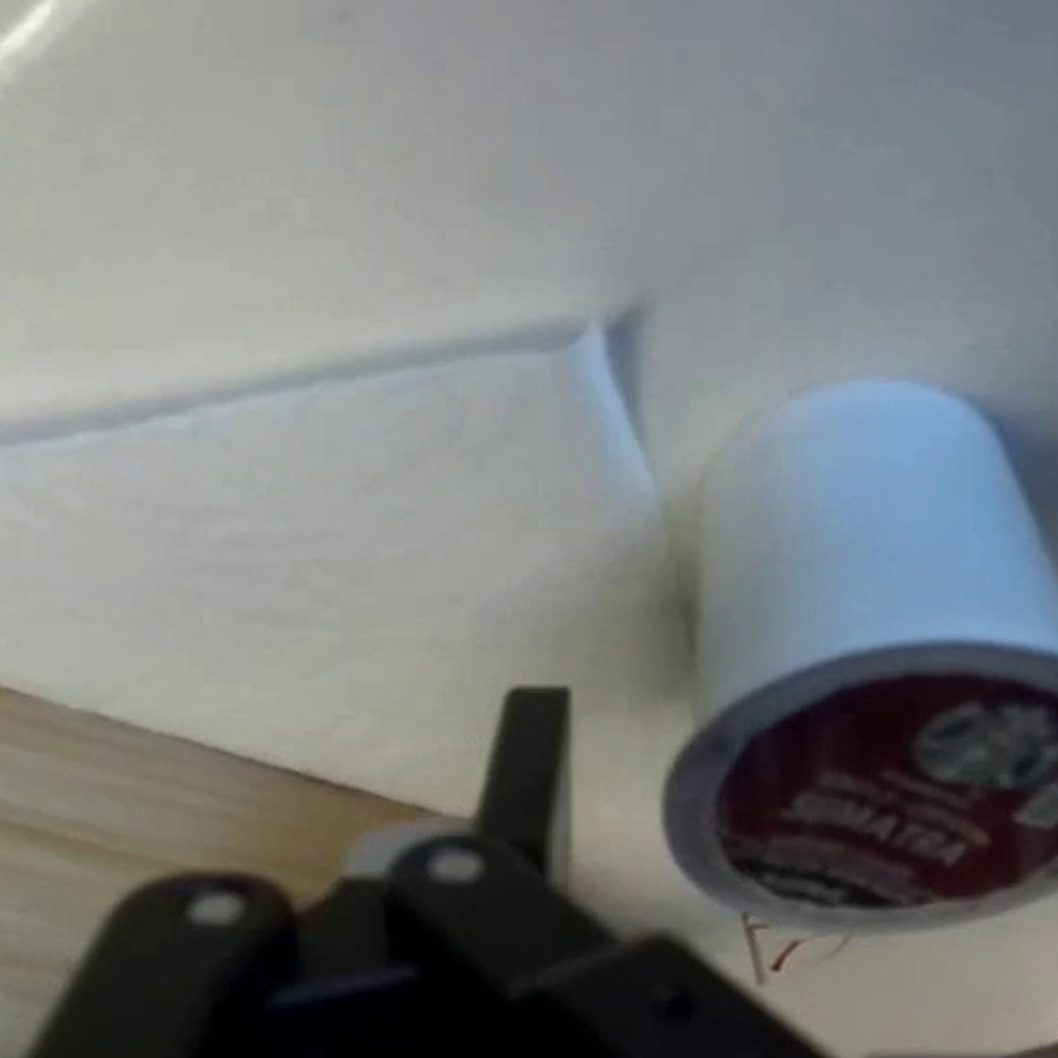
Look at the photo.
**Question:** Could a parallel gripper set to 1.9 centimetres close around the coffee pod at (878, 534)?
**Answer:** Nope

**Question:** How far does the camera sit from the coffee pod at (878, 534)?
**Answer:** 134 millimetres

